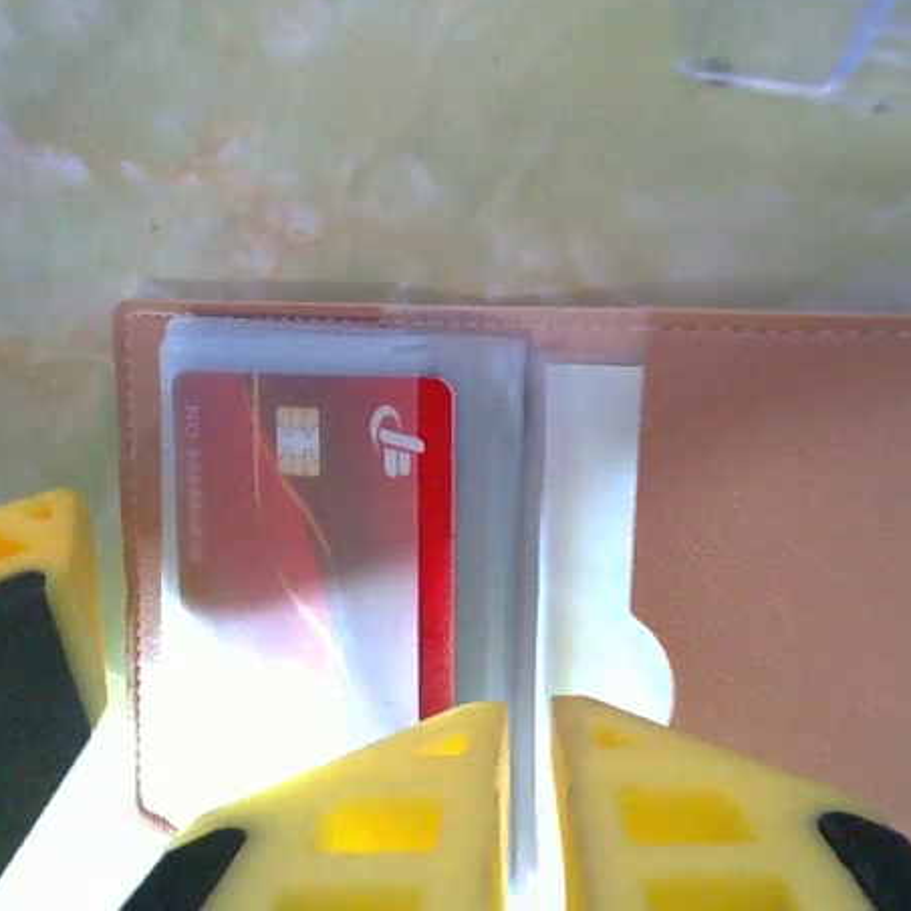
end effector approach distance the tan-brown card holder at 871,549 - 1.6cm
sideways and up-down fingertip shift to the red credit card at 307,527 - left 3.5cm, up 0.5cm
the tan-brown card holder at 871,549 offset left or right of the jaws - right 4.4cm
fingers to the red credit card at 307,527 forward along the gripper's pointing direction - 3.9cm
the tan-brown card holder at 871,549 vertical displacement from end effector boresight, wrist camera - up 1.6cm
